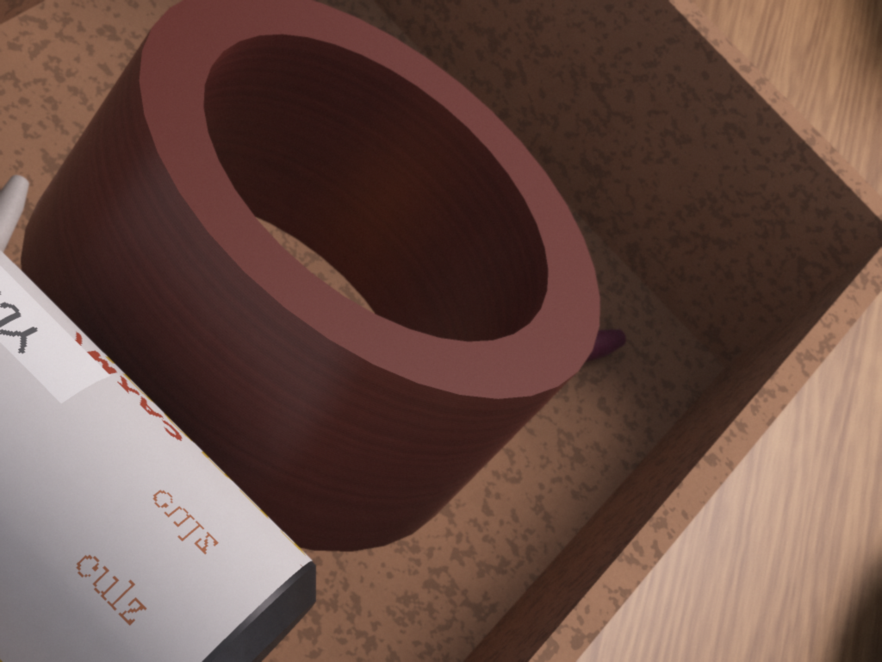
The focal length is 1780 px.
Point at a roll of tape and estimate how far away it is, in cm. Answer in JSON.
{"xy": [366, 200], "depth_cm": 37.9}
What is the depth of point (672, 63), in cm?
44.9
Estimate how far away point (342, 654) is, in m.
0.392
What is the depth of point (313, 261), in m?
0.442
